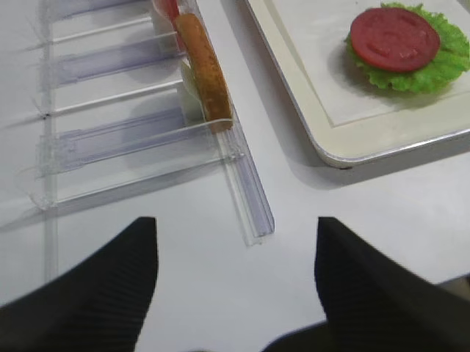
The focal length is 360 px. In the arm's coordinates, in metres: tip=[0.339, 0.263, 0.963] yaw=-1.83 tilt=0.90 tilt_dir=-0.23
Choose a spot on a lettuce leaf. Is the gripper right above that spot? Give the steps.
Lettuce leaf: at (433, 70)
Going straight down, the gripper lands at: (242, 309)
Gap right in the image ≈ 0.181 m
Gap up in the image ≈ 0.202 m
Image right, in the arm's axes = (cos(yaw), sin(yaw)) = (cos(-1.83), sin(-1.83)) = (-0.256, -0.967)
Image up, in the arm's axes = (-sin(yaw), cos(yaw)) = (0.967, -0.256)
Move = gap right * image right + gap up * image up = 0.181 * (-0.256, -0.967) + 0.202 * (0.967, -0.256) = (0.149, -0.227) m
Goal = tip + move = (0.339, 0.263) + (0.149, -0.227) = (0.488, 0.036) m
Distance to move = sqrt(0.149^2 + (-0.227)^2) = 0.272 m
Lined up (within 0.02 m)? 0.272 >= 0.02, so no
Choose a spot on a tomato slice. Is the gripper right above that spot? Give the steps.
Tomato slice: at (394, 39)
Going straight down, the gripper lands at: (242, 309)
Gap right in the image ≈ 0.151 m
Gap up in the image ≈ 0.238 m
Image right, in the arm's axes = (cos(yaw), sin(yaw)) = (cos(-1.83), sin(-1.83)) = (-0.256, -0.967)
Image up, in the arm's axes = (-sin(yaw), cos(yaw)) = (0.967, -0.256)
Move = gap right * image right + gap up * image up = 0.151 * (-0.256, -0.967) + 0.238 * (0.967, -0.256) = (0.191, -0.207) m
Goal = tip + move = (0.339, 0.263) + (0.191, -0.207) = (0.530, 0.056) m
Distance to move = sqrt(0.191^2 + (-0.207)^2) = 0.282 m
Lined up (within 0.02 m)? 0.282 >= 0.02, so no
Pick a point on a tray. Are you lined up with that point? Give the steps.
Tray: at (319, 121)
Going straight down, the gripper lands at: (242, 309)
Gap right in the image ≈ 0.075 m
Gap up in the image ≈ 0.165 m
Image right, in the arm's axes = (cos(yaw), sin(yaw)) = (cos(-1.83), sin(-1.83)) = (-0.256, -0.967)
Image up, in the arm's axes = (-sin(yaw), cos(yaw)) = (0.967, -0.256)
Move = gap right * image right + gap up * image up = 0.075 * (-0.256, -0.967) + 0.165 * (0.967, -0.256) = (0.140, -0.115) m
Goal = tip + move = (0.339, 0.263) + (0.140, -0.115) = (0.479, 0.148) m
Distance to move = sqrt(0.140^2 + (-0.115)^2) = 0.181 m
Lined up (within 0.02 m)? 0.181 >= 0.02, so no
